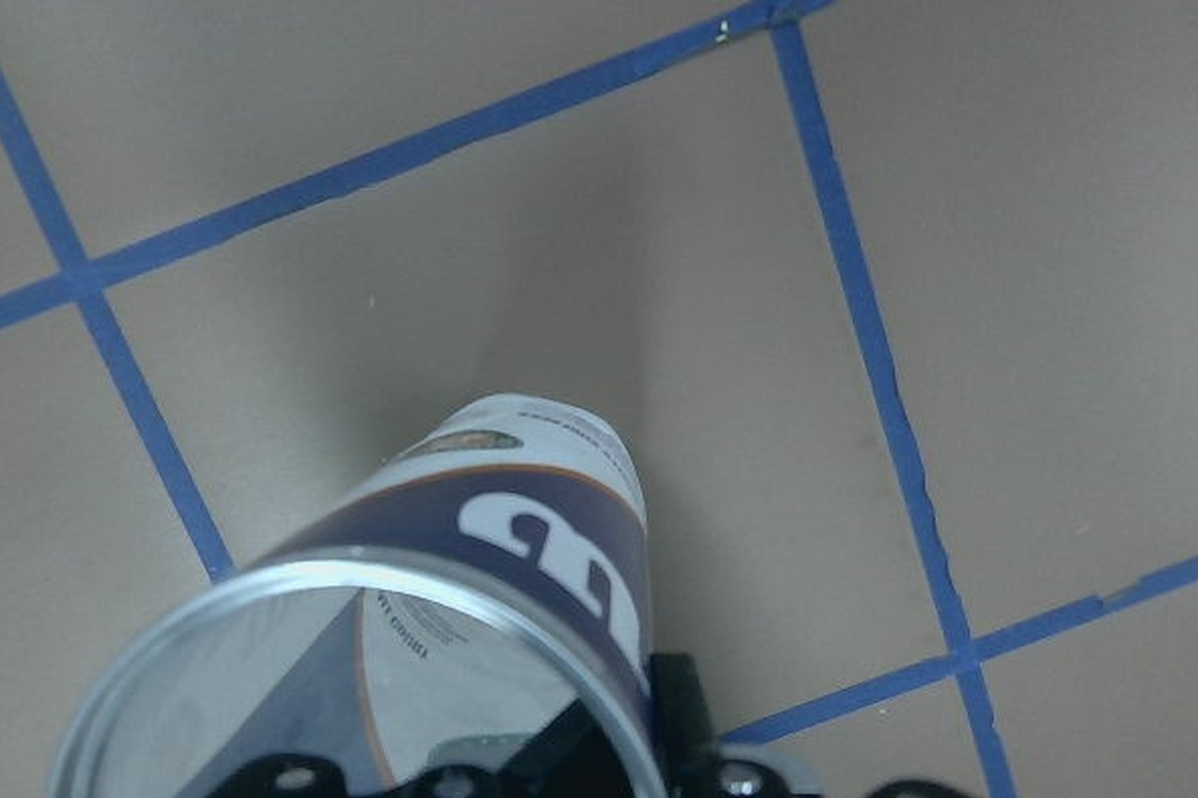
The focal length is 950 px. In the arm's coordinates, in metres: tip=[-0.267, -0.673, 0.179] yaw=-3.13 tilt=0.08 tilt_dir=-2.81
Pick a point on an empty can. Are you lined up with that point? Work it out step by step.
Empty can: pixel (516, 548)
Going straight down, the gripper lands at: (638, 710)
Gap right in the picture ~ -0.020 m
Gap up in the picture ~ 0.030 m
Picture right, in the arm's axes = (cos(yaw), sin(yaw)) = (cos(-3.13), sin(-3.13)) = (-1.000, -0.012)
Picture up, in the arm's axes = (-sin(yaw), cos(yaw)) = (0.012, -1.000)
Move = gap right * picture right + gap up * picture up = -0.020 * (-1.000, -0.012) + 0.030 * (0.012, -1.000) = (0.020, -0.030) m
New position = tip + move = (-0.267, -0.673) + (0.020, -0.030) = (-0.247, -0.703) m
Distance to move = sqrt(0.020**2 + (-0.030)**2) = 0.036 m
Lined up (within 0.02 m)? 0.036 >= 0.02, so no
